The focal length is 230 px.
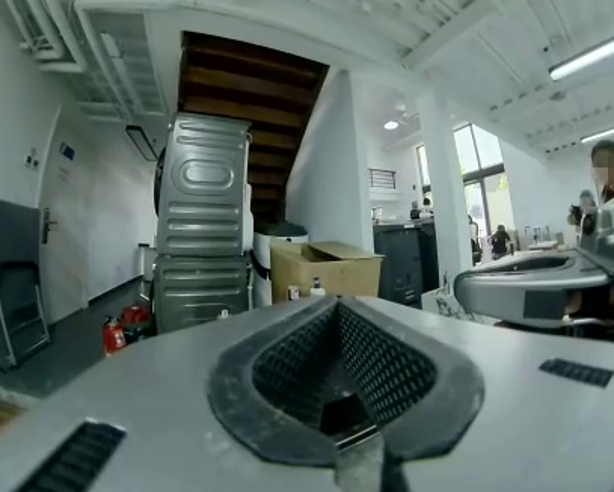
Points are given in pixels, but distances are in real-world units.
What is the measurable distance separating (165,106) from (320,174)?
6.035 ft

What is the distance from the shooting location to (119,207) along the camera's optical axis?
10.354ft

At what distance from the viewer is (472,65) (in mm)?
1446

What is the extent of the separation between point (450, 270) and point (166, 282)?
2.024 m

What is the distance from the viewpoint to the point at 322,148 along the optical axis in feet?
6.539

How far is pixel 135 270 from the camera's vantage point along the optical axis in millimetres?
4089

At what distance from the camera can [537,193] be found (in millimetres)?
3820

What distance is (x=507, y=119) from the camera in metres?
2.183

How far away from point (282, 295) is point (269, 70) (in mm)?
1768

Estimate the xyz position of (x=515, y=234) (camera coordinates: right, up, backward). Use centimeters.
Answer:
(500.7, -1.0, -430.3)

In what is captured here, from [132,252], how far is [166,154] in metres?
3.794

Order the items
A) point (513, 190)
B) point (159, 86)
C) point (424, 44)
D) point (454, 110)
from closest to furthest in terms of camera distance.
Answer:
point (424, 44) < point (159, 86) < point (454, 110) < point (513, 190)

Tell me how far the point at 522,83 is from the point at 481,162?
443.1 centimetres

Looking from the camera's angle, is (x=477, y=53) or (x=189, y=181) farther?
(x=477, y=53)

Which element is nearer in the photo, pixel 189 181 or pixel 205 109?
pixel 189 181

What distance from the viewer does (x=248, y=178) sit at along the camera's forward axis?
2.556 meters

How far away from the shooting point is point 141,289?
12.775 ft

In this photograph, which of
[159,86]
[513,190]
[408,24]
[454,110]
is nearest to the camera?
[408,24]

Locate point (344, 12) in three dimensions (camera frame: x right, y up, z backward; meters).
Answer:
(0.241, 1.683, -1.094)

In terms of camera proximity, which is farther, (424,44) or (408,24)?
(424,44)

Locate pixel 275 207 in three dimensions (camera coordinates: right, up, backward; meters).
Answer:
(-0.450, 0.529, -3.168)

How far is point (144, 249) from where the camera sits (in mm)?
4481

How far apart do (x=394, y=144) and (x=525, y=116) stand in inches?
133.35
